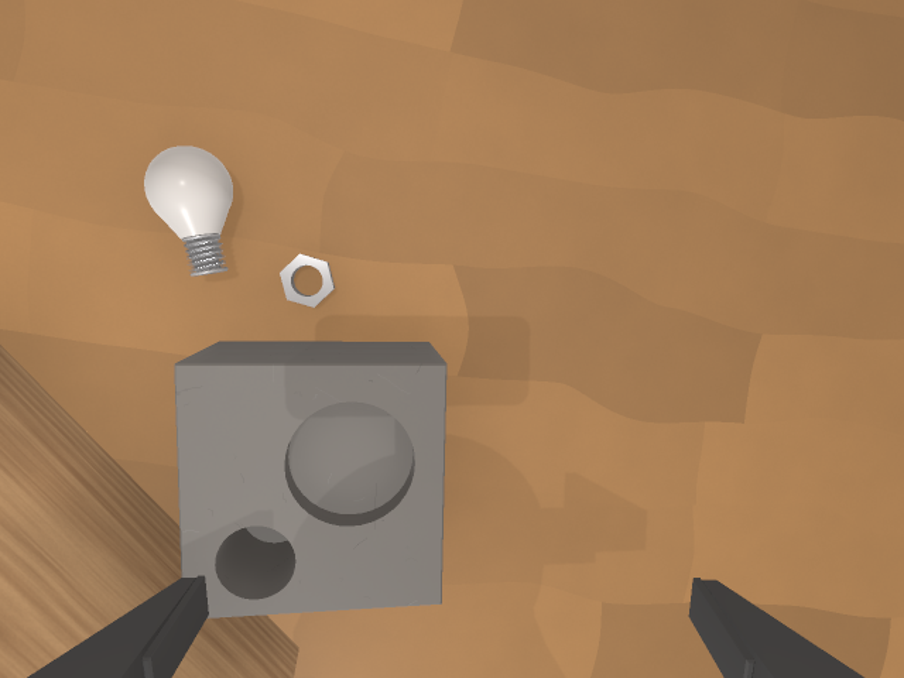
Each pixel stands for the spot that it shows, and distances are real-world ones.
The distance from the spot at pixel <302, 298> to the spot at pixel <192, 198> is 1.8 in.
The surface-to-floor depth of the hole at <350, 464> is 0.3 in.
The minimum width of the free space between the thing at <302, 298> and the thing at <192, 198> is 0.6 in.
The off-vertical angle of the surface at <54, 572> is 0°.
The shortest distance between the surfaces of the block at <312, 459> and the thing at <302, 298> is 0.5 in.
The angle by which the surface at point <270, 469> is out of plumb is 90°.
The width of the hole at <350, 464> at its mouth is 1.4 in.
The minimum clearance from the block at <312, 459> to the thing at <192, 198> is 0.9 in.
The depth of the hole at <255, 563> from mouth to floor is 1.4 in.
